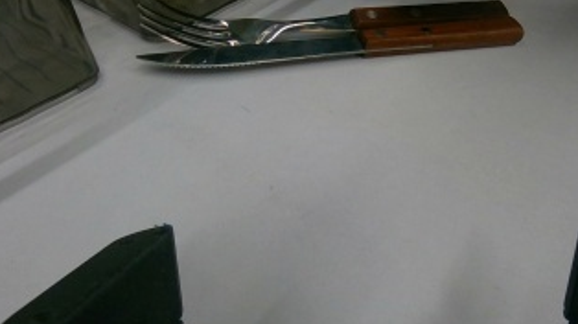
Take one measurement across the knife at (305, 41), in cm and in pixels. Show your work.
True size: about 20.4 cm
Endpoints: (138, 55), (520, 25)
Size in pixels = sqrt((520 - 138)^2 + (55 - 25)^2) = 383 px
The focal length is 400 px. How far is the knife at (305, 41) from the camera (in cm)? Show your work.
Distance from the camera = focal length * true size / size in pixels = 400 * 20.4 / 383 = 21.3 cm
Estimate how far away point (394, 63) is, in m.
0.21
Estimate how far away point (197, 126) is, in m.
0.17
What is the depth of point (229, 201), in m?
0.15
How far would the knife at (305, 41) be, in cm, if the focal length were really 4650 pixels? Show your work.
Distance from the camera = focal length * true size / size in pixels = 4650 * 20.4 / 383 = 247.7 cm
